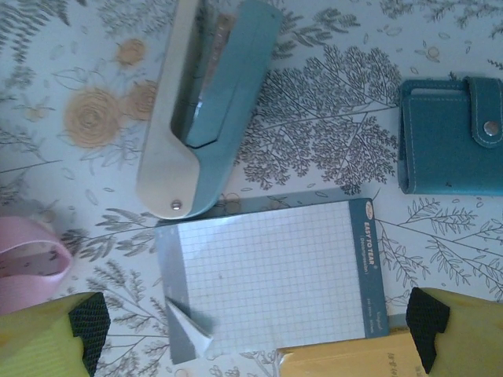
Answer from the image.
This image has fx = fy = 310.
Vertical direction of the notepad at (275, 271) from the stapler at (208, 102) in the frame: down
Horizontal centring requires the wallet at (452, 133) to move toward the left.
Since the wallet at (452, 133) won't move, the notepad at (275, 271) must go to the right in the image to meet it.
The horizontal direction the wallet at (452, 133) must move in the image to reach the stapler at (208, 102) is left.
Considering only the image's vertical axis, the way the notepad at (275, 271) lies from the wallet at (452, 133) is down.
